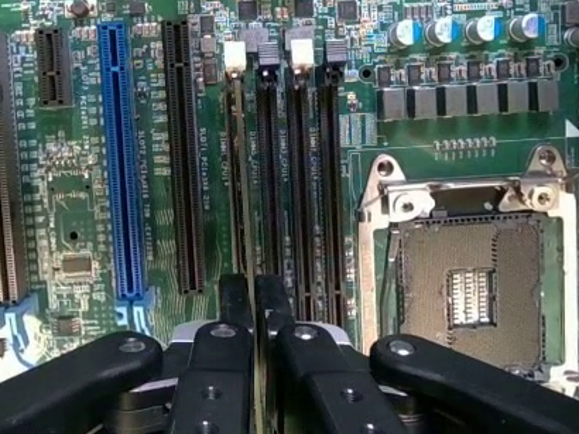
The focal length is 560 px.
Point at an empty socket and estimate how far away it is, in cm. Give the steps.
Position in the image: (470, 287)
Endpoints: (400, 292), (537, 292)
Size in the image = 537 - 400 = 137 px
Physical size ≈ 4.9 cm
Depth = focal length * physical size / size in the image = 560 * 4.9 / 137 = 20.0 cm
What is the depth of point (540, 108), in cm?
18.3
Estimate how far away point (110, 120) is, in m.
0.184
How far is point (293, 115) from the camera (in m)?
0.185
